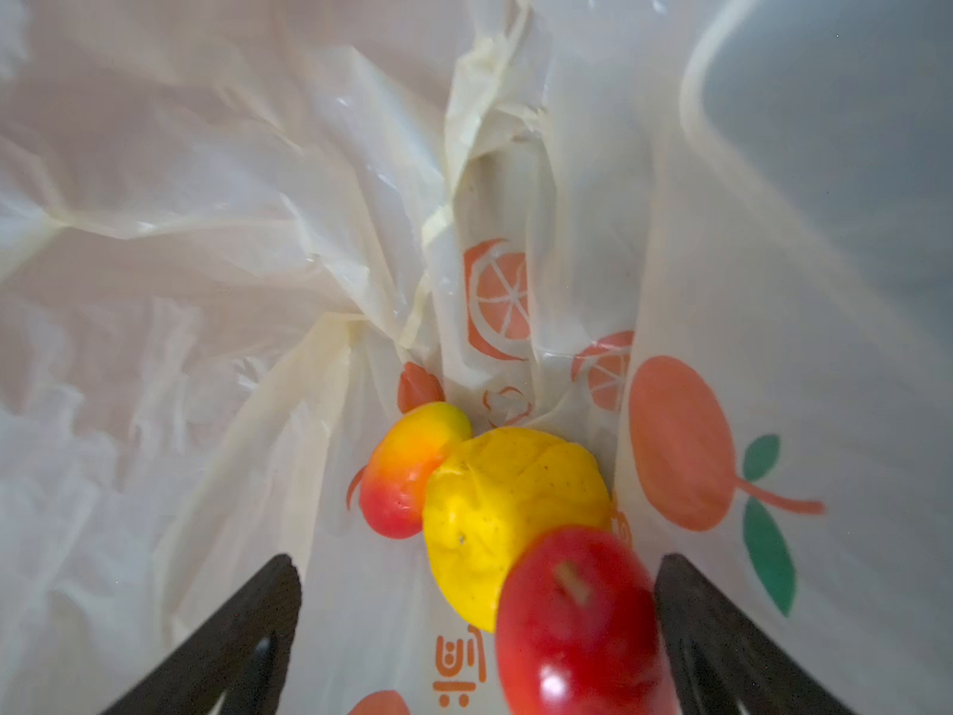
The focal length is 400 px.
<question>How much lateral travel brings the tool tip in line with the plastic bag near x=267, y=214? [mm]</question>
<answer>91 millimeters to the left</answer>
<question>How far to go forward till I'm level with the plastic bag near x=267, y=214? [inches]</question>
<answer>4.7 inches</answer>
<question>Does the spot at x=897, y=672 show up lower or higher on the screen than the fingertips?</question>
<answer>lower</answer>
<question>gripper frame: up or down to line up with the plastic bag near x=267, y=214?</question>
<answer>up</answer>
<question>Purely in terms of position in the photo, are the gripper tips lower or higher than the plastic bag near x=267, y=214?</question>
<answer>lower</answer>
